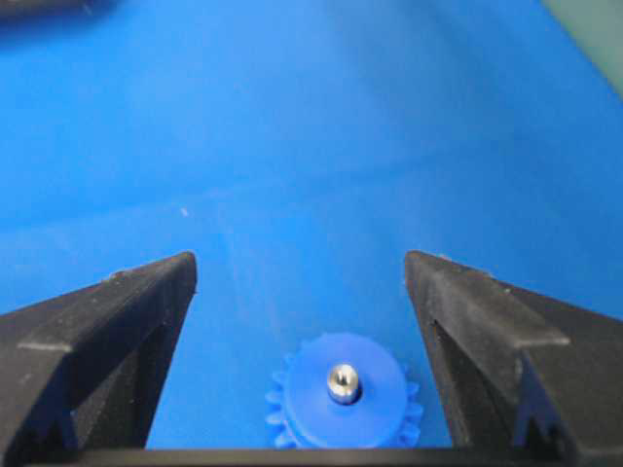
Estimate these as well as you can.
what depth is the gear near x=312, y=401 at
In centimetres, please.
24.1 centimetres
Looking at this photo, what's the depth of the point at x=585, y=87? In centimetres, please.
41.1 centimetres
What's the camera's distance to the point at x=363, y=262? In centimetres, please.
33.4 centimetres
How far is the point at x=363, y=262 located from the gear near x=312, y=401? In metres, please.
0.109 metres
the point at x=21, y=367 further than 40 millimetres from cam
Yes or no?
yes
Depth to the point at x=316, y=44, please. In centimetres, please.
43.8 centimetres
